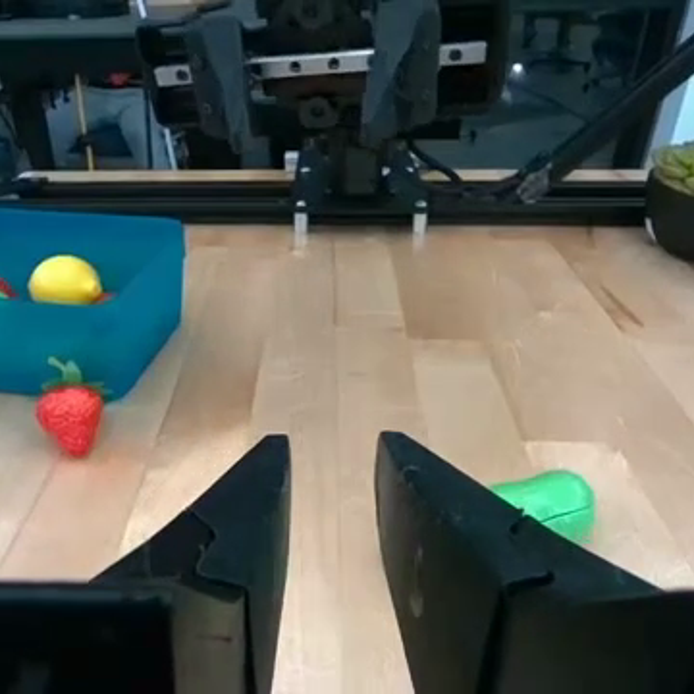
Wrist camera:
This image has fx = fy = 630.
Q1. Suppose a toy car drives from the lemon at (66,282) straight to the photo's left side. Does it have to cross the middle of the photo?
A1. No.

Q2. If the strawberry at (70,403) slid a bit leftward in the camera's view, would the room between it and the gripper become smaller or larger?
A2. Larger.

Q3. Sweeping your gaze down the frame from its upper edge, which would you notice first, the lemon or the strawberry at (70,403)?
A3. The lemon.

Q4. Which way does the lemon travel if it's shoved outward, away from the photo's middle, left or right?
A4. Left.

